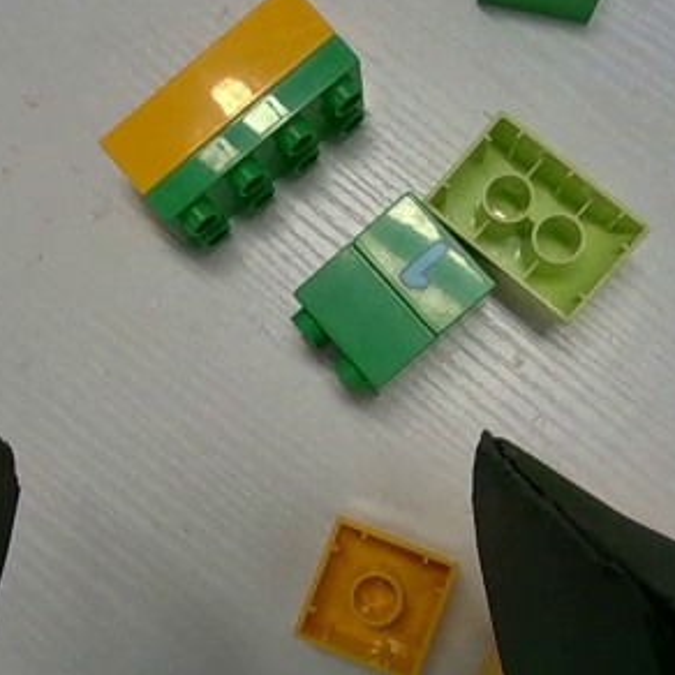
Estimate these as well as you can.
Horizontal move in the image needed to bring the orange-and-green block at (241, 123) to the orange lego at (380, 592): right.
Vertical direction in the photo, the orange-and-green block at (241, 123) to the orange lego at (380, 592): down.
